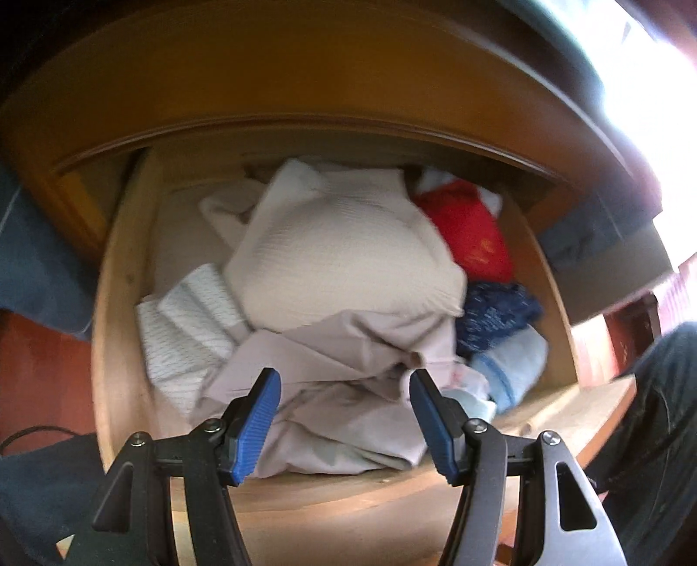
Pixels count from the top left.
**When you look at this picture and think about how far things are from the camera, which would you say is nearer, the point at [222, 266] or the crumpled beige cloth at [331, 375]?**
the crumpled beige cloth at [331, 375]

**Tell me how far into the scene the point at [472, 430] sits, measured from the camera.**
roughly 6.9 cm

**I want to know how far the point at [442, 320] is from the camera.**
roughly 16.8 cm

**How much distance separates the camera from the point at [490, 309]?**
roughly 19.0 cm

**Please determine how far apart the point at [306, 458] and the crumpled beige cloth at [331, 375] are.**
roughly 5.6 cm

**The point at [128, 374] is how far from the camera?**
roughly 12.4 cm

